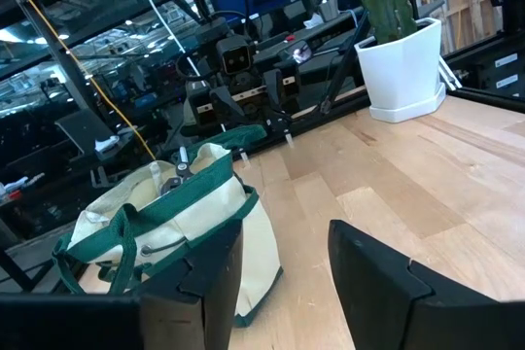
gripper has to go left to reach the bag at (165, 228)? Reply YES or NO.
YES

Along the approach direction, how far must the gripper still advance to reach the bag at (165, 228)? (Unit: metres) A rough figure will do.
Roughly 0.14 metres.

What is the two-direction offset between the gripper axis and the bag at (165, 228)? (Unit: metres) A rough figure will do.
0.09 metres left, then 0.07 metres down.

